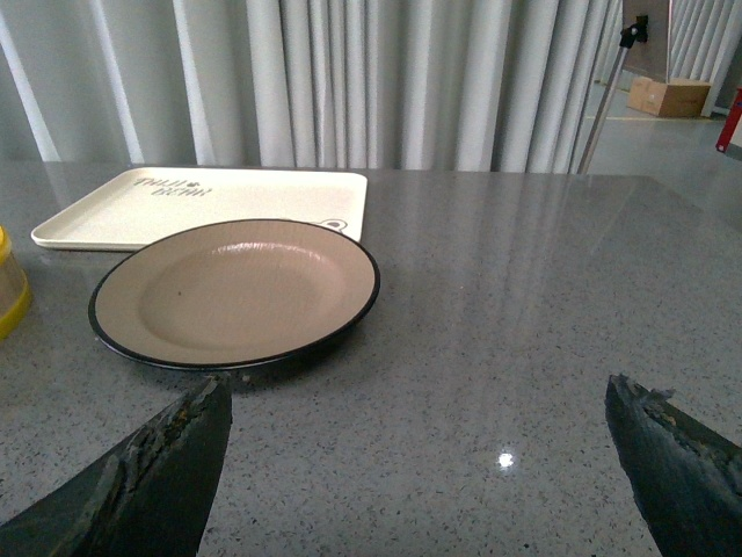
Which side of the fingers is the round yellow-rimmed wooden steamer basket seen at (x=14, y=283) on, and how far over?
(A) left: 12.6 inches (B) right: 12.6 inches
A

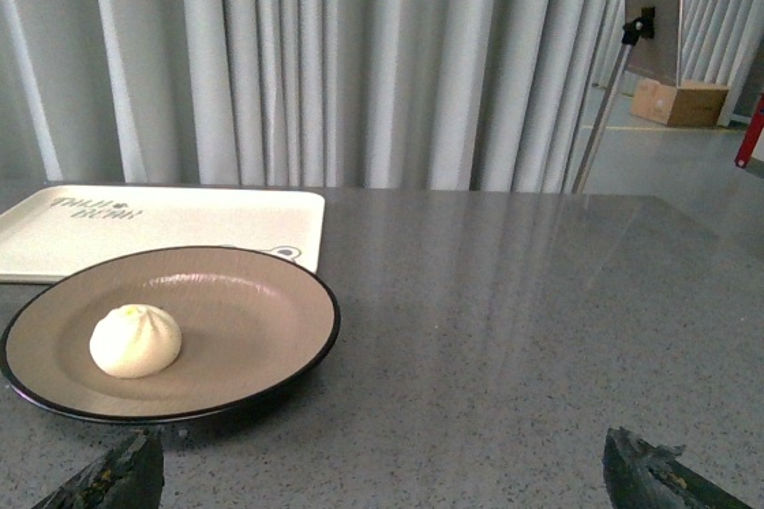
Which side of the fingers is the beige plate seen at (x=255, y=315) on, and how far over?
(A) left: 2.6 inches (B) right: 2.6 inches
A

